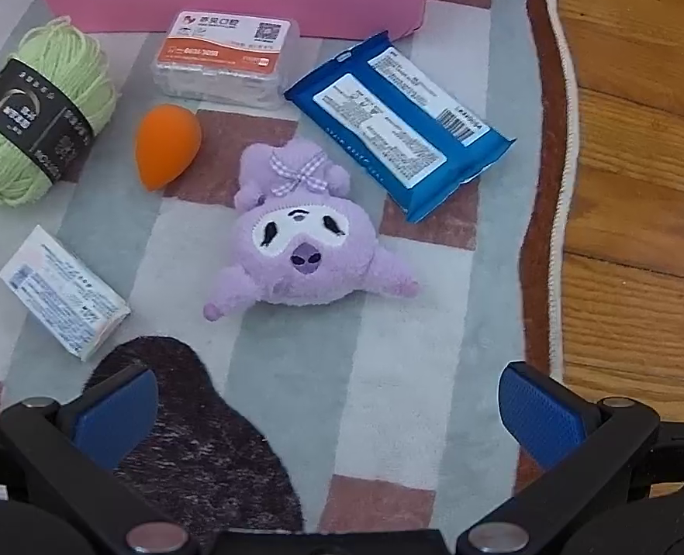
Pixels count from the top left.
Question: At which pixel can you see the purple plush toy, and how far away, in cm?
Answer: (304, 239), 28.6cm

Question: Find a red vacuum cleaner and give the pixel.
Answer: There isn't a red vacuum cleaner in this view.

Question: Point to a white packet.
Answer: (63, 293)

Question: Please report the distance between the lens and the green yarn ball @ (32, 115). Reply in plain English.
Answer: I'd estimate 28.6cm.

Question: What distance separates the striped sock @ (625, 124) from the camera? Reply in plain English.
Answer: I don't see a striped sock.

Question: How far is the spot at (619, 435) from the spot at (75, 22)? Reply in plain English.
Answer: Looks like 44.5cm.

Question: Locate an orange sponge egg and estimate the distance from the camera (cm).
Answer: (166, 142), 31.9cm

